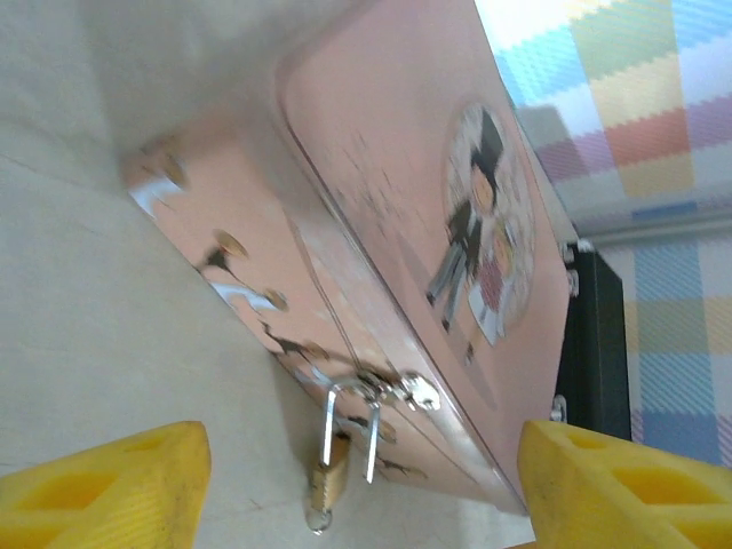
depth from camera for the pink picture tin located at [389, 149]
That's 154 millimetres.
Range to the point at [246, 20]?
About 220 millimetres from the camera.
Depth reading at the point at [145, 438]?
Somewhere near 81 millimetres.
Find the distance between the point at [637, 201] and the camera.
I'd say 708 millimetres.
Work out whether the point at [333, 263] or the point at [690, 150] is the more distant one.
The point at [690, 150] is farther.
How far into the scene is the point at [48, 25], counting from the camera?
150 millimetres, roughly.
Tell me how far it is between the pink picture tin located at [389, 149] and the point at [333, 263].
That's roughly 45 millimetres.
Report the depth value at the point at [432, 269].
Around 170 millimetres.
